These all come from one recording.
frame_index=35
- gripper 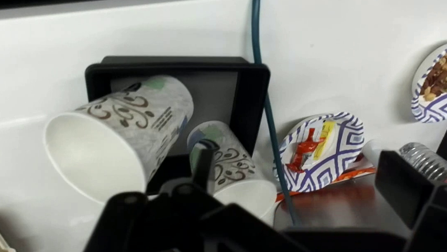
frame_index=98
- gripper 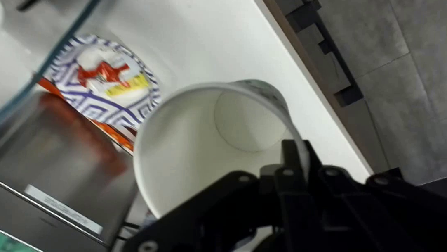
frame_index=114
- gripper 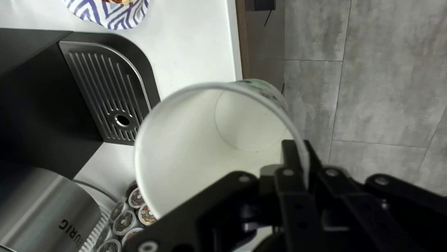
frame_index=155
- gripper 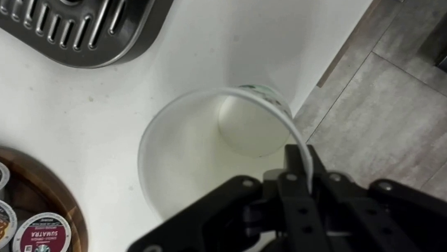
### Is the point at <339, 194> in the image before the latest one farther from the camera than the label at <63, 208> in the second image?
No.

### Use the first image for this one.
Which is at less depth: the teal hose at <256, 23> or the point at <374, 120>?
teal hose at <256, 23>

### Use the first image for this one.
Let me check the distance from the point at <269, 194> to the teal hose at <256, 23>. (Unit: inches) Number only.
7.2

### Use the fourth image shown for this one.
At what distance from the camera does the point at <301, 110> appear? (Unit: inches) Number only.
43.5

